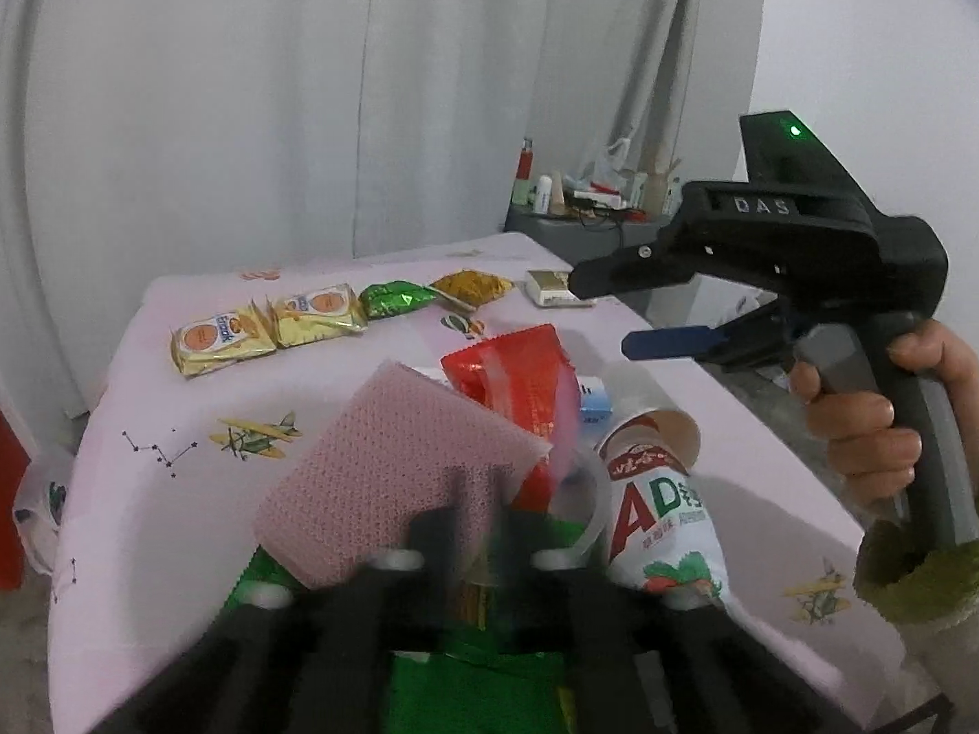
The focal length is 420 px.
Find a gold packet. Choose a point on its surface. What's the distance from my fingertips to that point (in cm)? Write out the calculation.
Where the fingertips would meet: pixel (477, 487), depth ≈ 13.1 cm
Gold packet: pixel (472, 286), depth ≈ 42.2 cm
Forward = object depth - fingertip depth = 42.2 - 13.1 = 29.1 cm
Right of the fingertips ≈ -0.5 cm
Down from the fingertips ≈ -12.6 cm
Straight-line distance = √(forward² + right² + down²) = √(29.1² + (-0.5)² + (-12.6)²) = 31.7 cm
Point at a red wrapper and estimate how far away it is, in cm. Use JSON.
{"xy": [517, 370], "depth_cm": 22.0}
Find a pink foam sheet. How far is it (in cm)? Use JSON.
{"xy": [394, 475], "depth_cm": 15.2}
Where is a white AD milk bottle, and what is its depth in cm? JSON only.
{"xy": [662, 508], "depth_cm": 17.7}
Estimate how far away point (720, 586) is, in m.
0.136
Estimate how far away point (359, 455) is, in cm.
15.8
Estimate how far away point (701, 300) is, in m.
1.374
